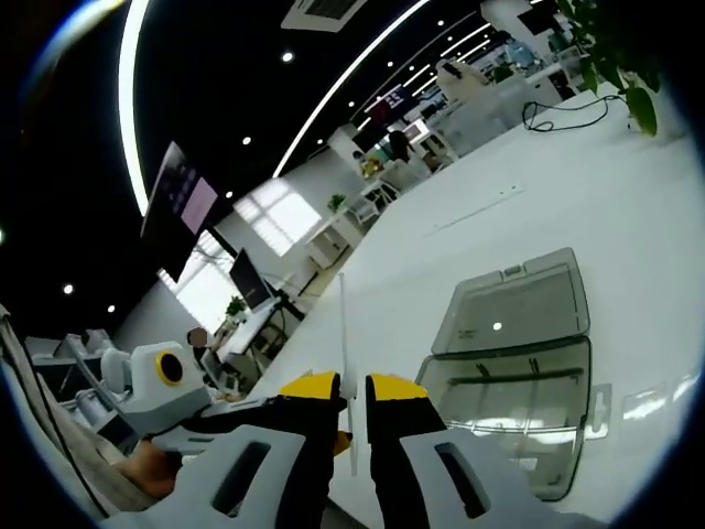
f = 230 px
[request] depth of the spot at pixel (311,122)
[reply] Depth: 4195 millimeters.
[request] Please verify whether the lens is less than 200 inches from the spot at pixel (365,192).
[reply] Yes
